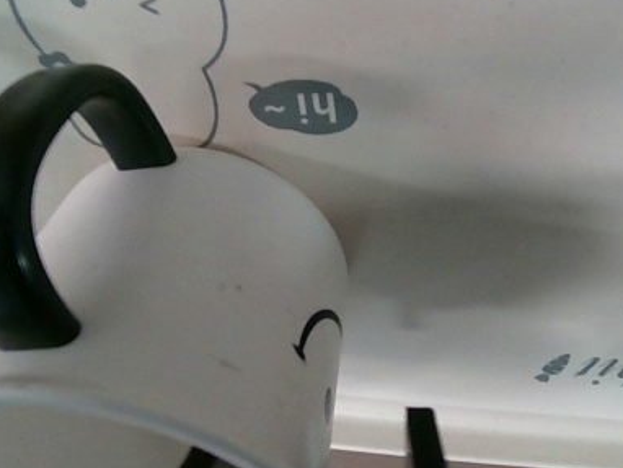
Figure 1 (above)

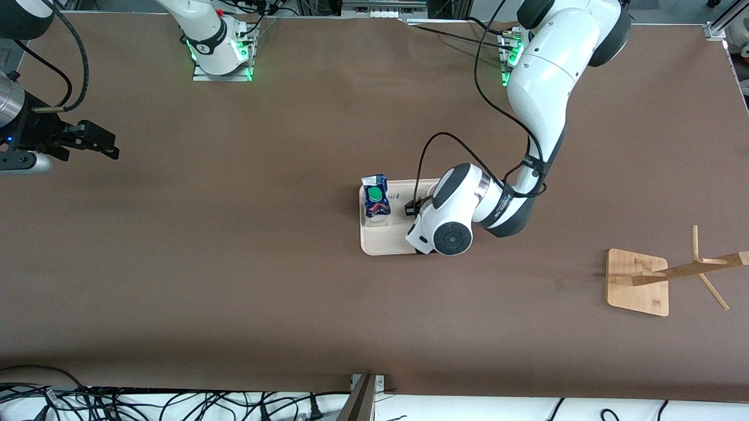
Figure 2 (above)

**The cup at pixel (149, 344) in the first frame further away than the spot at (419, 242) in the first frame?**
no

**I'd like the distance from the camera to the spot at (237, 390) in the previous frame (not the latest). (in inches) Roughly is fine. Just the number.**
5

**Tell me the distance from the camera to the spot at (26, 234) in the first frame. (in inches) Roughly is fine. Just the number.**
4

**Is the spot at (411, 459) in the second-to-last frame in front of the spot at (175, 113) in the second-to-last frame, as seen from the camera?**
yes

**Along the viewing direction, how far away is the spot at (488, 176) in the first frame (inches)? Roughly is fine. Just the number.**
7

